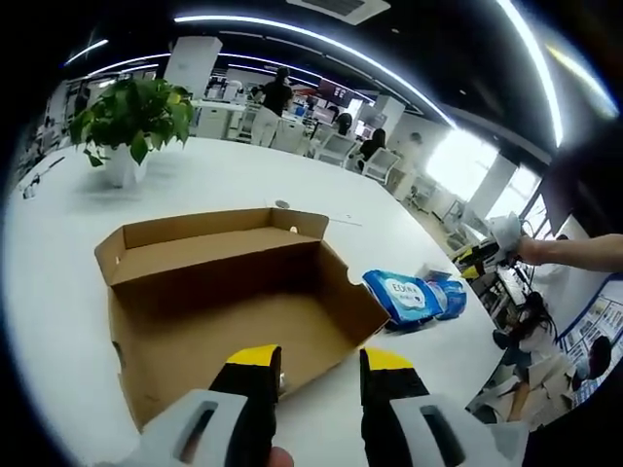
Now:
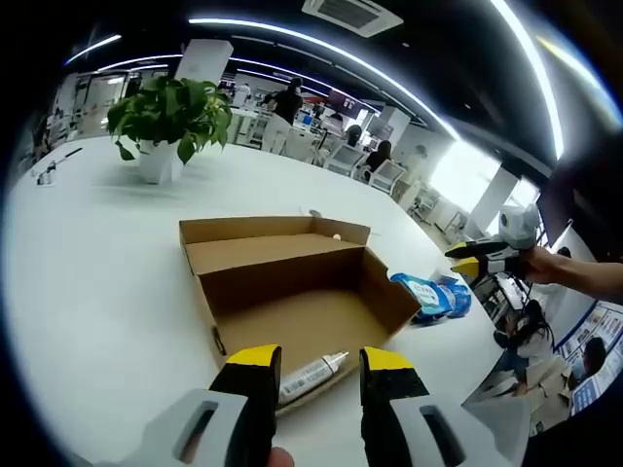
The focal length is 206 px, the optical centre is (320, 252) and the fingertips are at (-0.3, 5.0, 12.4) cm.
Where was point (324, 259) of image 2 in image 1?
[273, 257]
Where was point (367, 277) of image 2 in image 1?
[324, 279]
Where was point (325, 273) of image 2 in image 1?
[277, 274]
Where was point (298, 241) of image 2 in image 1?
[245, 238]
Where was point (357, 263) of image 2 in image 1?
[313, 260]
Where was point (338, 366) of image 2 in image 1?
[284, 382]
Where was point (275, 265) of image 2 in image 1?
[210, 266]
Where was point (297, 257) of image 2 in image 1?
[235, 256]
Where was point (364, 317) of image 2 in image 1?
[323, 327]
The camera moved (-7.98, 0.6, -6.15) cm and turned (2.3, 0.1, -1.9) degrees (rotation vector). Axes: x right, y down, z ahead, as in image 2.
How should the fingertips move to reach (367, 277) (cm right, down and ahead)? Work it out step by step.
In image 1: (324, 279)
Lens distortion: small
Without the rotation = (324, 279) rotated by (-2.3, -0.1, 1.9) degrees = (323, 288)
Shift in x = 323 - 367 = -44 px
Pixels from centre = 323 - 320 = 3 px
Depth = (focal length * move right - pixels from centre * move ahead) / shift = (206 * (-7.98) - 3 * (-6.15)) / (-44) = (-1643.88 - (-18.45)) / (-44) = -1625.43 / (-44) = 36.9 cm
Right of the camera: about 8.6 cm
Down from the camera: about 4.6 cm
From the fingertips = (right, down, depth) - fingertips = (8.6, 4.6, 36.9) - (-0.3, 5.0, 12.4) = (8.9, -0.4, 24.5) cm
Is that point where the fingertips would close? no
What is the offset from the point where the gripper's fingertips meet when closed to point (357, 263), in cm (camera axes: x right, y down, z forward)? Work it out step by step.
In image 1: (313, 260)
Lens distortion: small
Without the rotation = (313, 260) rotated by (-2.3, -0.1, 1.9) degrees = (312, 268)
Shift in x = 312 - 357 = -45 px
Pixels from centre = 312 - 320 = -8 px
Depth = (focal length * move right - pixels from centre * move ahead) / shift = (206 * (-7.98) - (-8) * (-6.15)) / (-45) = (-1643.88 - 49.2) / (-45) = -1693.08 / (-45) = 37.6 cm
Right of the camera = (x - centre x) * depth / focal length = (357 - 320) * 37.6 / 206 = 6.8 cm
Down from the camera = (y - centre y) * depth / focal length = (263 - 252) * 37.6 / 206 = 2.0 cm
From the fingertips = (right, down, depth) - fingertips = (6.8, 2.0, 37.6) - (-0.3, 5.0, 12.4) = (7.1, -3.0, 25.2) cm
Is that point where the fingertips would close? no
